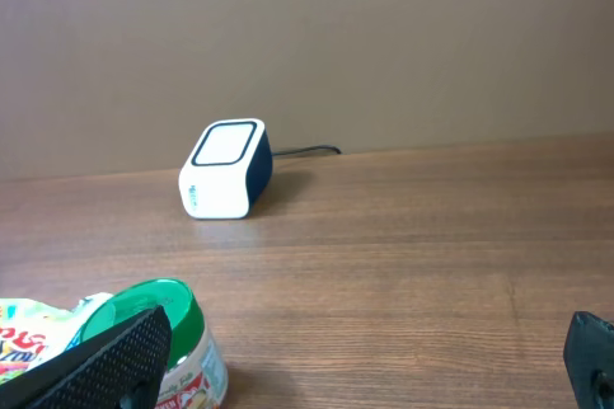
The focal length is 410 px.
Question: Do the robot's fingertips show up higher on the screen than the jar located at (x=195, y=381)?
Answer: Yes.

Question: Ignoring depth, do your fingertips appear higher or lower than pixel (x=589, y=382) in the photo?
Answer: In the photo, the fingertips appear higher than pixel (x=589, y=382).

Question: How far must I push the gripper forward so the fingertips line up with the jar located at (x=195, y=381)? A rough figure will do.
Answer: Still 10 centimetres.

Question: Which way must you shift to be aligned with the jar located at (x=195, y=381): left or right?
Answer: My answer: left.

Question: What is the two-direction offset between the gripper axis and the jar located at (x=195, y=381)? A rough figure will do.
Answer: Shift 10 centimetres to the left and 14 centimetres down.

